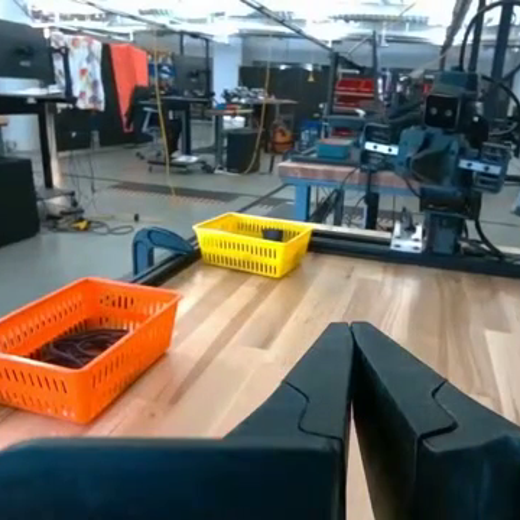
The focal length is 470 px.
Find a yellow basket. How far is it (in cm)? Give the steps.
Location: (236, 246)
Opposite edges: (197, 237), (306, 252)
Size in the image = sqrt((306 - 197)^2 + (252 - 237)^2) = 110 px
Physical size ≈ 16.0 cm
Distance = focal length * physical size / size in the image = 470 * 16.0 / 110 = 68.4 cm
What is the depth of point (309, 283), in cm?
65.0
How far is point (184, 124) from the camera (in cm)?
541.6
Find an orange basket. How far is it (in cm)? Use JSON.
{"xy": [33, 384], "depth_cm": 33.4}
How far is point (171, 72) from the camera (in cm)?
512.8
